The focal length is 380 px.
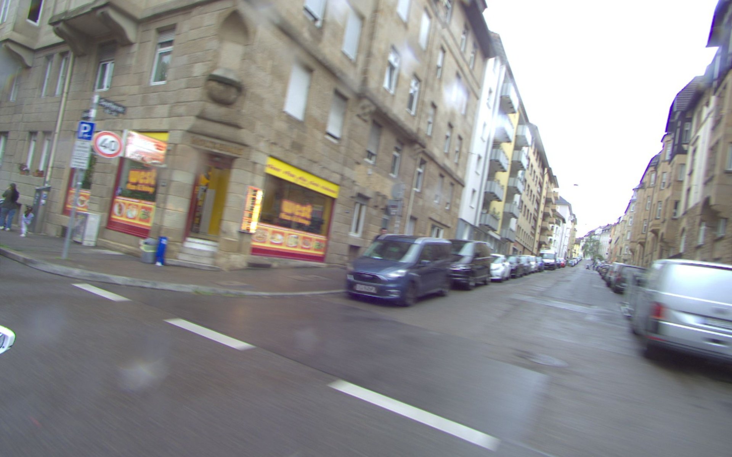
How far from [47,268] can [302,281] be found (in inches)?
225

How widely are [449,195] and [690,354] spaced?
793 inches

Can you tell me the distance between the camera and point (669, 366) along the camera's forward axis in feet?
23.0

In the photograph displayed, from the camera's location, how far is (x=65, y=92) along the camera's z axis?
14480mm

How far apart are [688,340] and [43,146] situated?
855 inches

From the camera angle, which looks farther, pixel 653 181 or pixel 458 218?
pixel 653 181

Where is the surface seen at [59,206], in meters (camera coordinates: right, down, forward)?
(-11.35, -1.13, 13.88)

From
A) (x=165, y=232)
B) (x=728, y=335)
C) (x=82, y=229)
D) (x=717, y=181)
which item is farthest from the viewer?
(x=717, y=181)

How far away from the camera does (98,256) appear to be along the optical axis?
9.99 m

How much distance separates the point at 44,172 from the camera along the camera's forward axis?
49.0 feet

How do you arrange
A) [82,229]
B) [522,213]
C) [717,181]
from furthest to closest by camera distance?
[522,213]
[717,181]
[82,229]

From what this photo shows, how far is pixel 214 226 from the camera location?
15.9 metres

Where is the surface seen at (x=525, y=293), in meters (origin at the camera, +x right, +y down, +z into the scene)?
(6.58, 2.19, 15.68)

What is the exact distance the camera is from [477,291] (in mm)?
14366

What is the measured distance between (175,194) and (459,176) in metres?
20.3

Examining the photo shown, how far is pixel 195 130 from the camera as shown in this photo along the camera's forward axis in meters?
10.3

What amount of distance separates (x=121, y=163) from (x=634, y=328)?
52.4ft

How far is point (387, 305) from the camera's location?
9.39 meters

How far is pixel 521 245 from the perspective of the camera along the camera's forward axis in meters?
52.7

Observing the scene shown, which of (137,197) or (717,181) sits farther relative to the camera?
(717,181)

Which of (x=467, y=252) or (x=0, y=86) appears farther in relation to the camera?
(x=0, y=86)

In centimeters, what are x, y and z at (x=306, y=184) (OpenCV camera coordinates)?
(-216, -183, 1321)

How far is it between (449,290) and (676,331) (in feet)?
21.1
